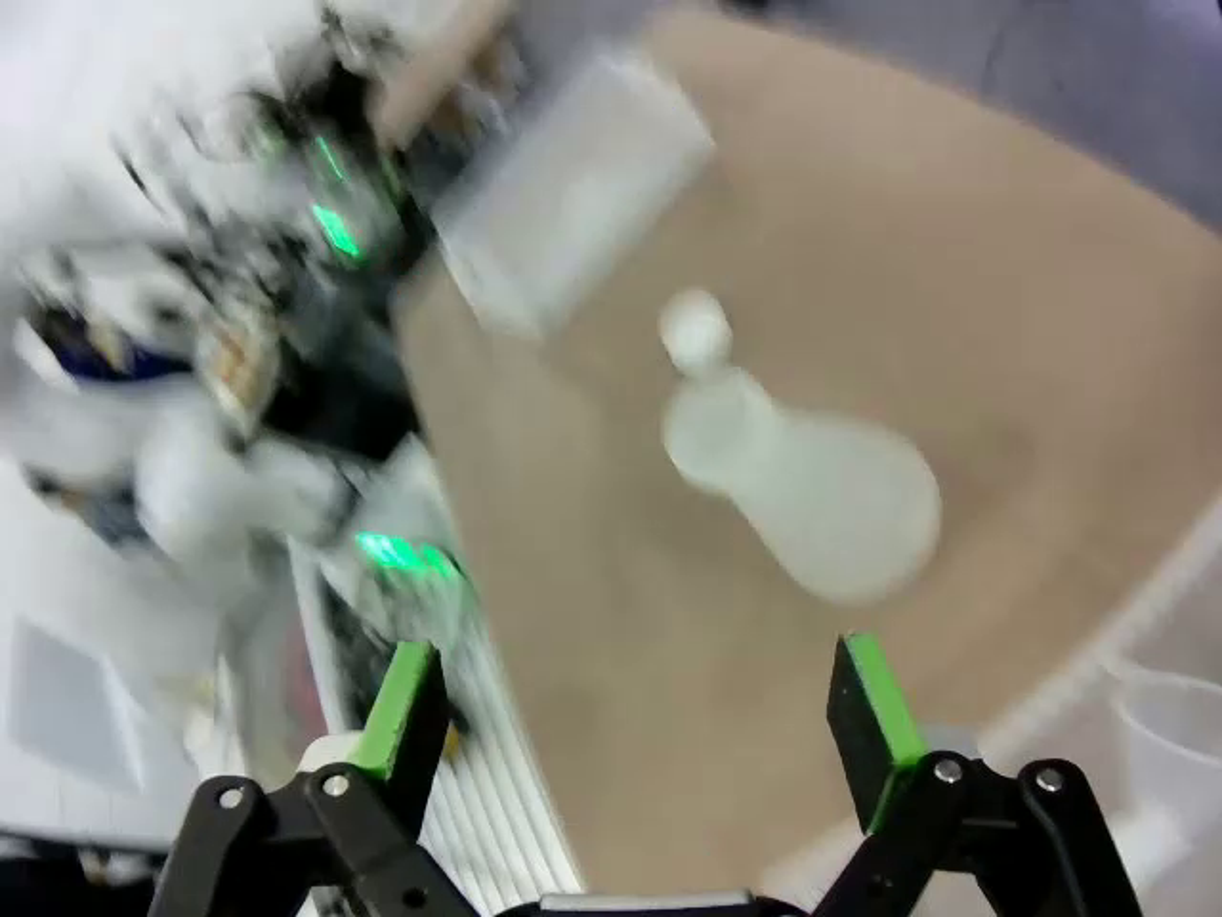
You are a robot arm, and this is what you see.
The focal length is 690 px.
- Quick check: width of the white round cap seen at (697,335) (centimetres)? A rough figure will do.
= 5
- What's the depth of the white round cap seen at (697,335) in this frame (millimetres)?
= 516
